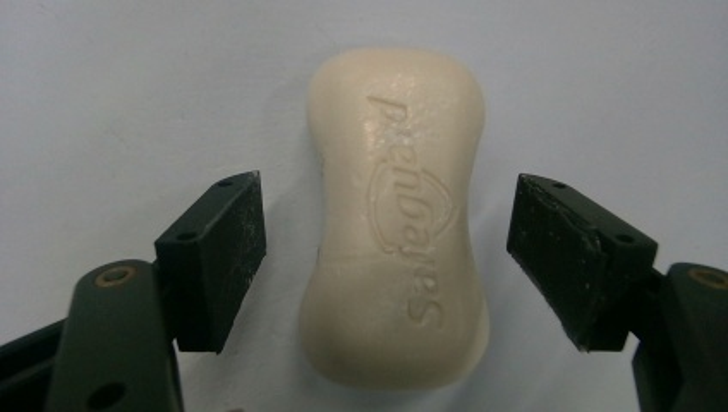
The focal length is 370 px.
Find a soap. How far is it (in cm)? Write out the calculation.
Location: (392, 323)
Edge pixels: (394, 48), (394, 388)
Size in pixels = 388 - 48 = 340 px
Physical size ≈ 9.1 cm
Depth = focal length · physical size / size in pixels = 370 · 9.1 / 340 = 9.9 cm
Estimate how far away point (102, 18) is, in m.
0.123
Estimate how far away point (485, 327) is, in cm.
10.0
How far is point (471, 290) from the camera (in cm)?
9.7
